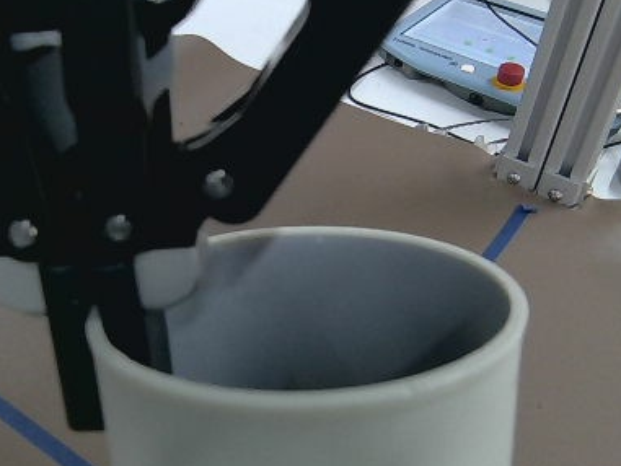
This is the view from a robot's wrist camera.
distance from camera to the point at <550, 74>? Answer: approx. 53.5 cm
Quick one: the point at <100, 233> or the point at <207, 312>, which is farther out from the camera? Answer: the point at <207, 312>
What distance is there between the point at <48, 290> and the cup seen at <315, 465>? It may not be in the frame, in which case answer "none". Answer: approx. 6.8 cm
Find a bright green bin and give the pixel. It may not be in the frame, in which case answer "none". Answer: none
